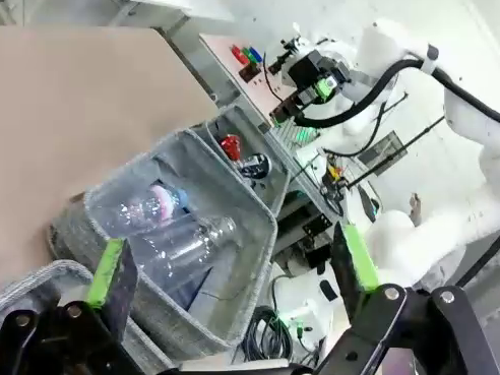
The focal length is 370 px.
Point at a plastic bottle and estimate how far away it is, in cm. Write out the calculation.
Position in the image: (150, 209)
Edge pixels: (136, 195), (153, 228)
Size in the image = √((153 - 136)² + (228 - 195)²) = 37 px
True size ≈ 4.6 cm
Distance from the camera = focal length × true size / size in the image = 370 × 4.6 / 37 = 46.0 cm
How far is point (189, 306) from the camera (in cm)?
45.7
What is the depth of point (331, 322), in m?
0.919
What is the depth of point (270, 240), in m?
0.530
